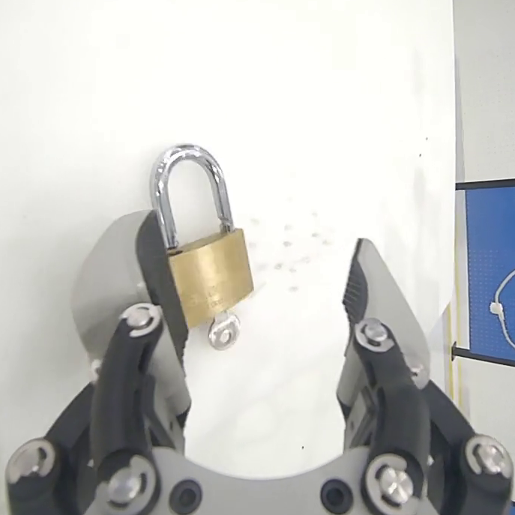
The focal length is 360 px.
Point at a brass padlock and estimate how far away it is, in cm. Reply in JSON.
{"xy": [212, 270], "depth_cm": 14.8}
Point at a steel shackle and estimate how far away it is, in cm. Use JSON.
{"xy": [175, 154], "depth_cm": 14.8}
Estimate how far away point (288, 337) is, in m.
0.230
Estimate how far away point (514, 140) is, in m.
2.404
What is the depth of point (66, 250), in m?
0.123
